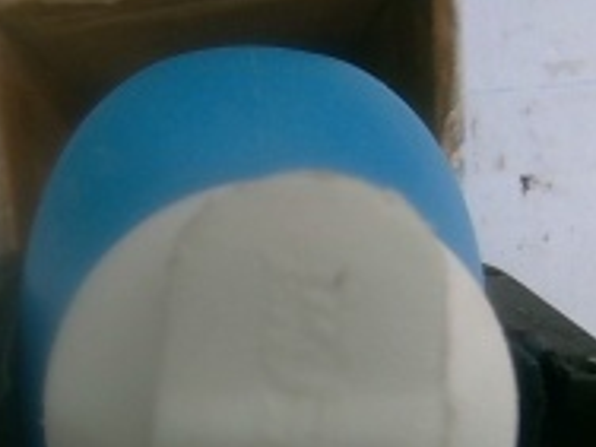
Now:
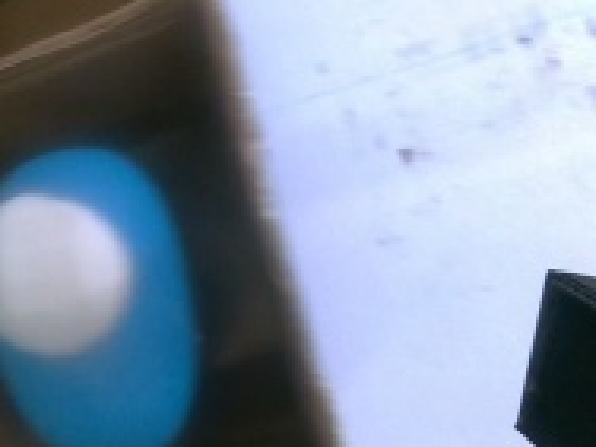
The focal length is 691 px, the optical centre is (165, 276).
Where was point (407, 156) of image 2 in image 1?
[526, 184]
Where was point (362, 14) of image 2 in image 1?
[516, 15]
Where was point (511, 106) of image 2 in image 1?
out of view
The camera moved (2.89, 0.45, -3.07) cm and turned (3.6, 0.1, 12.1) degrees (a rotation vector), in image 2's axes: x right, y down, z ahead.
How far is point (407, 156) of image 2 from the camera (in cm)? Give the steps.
Match in image 1: (526, 184)
Lens distortion: small
With the camera's turn undone = (526, 184) rotated by (-3.6, -0.1, -12.1) degrees = (499, 155)
Parallax in x = 499 − 407 = 92 px
Pixels from centre = 499 − 165 = 334 px
Depth = (focal length × move right − pixels from centre × move ahead) ÷ parallax = (691 × 2.89 − 334 × (-3.07)) ÷ 92 = (1996.99 − (-1025.38)) ÷ 92 = 3022.37 ÷ 92 = 32.9 cm
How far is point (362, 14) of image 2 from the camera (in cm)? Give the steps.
Match in image 1: (516, 15)
Lens distortion: small
With the camera's turn undone = (516, 15) rotated by (-3.6, -0.1, -12.1) degrees = (450, -2)
Parallax in x = 450 − 362 = 88 px
Pixels from centre = 450 − 165 = 285 px
Depth = (focal length × move right − pixels from centre × move ahead) ÷ parallax = (691 × 2.89 − 285 × (-3.07)) ÷ 88 = (1996.99 − (-874.95)) ÷ 88 = 2871.94 ÷ 88 = 32.6 cm
